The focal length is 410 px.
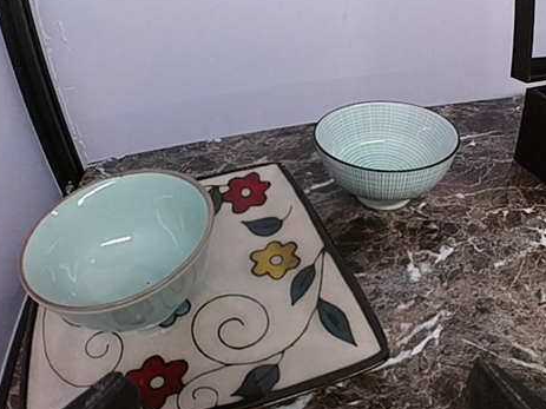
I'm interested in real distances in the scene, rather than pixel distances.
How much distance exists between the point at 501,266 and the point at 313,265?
0.437 feet

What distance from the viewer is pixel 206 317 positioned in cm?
23.9

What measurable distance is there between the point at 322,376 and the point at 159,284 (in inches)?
3.61

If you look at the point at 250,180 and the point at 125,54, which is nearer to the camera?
the point at 250,180

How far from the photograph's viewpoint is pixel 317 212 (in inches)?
12.69

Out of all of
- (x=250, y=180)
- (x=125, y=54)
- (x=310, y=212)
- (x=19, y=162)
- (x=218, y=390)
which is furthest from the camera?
(x=125, y=54)

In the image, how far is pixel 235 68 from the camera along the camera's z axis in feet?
1.418

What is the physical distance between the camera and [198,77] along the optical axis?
0.432 m

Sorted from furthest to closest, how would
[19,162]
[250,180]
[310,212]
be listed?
[19,162] > [250,180] > [310,212]

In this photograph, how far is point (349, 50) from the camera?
43.4cm

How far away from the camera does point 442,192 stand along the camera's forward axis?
32.1cm

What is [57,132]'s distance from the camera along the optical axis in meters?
0.422

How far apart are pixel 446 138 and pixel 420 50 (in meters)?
0.202

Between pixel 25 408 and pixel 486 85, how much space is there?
0.587 metres

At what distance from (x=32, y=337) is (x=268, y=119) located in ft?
1.140

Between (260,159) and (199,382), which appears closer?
(199,382)

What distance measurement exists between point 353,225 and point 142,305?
0.177 m

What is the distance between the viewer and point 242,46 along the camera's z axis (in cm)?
41.7

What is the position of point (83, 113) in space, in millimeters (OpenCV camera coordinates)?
(-226, -105, 437)

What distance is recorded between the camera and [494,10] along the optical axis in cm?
41.2

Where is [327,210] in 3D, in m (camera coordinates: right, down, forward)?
(0.043, 0.005, 0.323)

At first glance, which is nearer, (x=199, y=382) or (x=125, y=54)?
(x=199, y=382)

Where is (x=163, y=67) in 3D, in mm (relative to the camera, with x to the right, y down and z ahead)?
(-123, -150, 420)
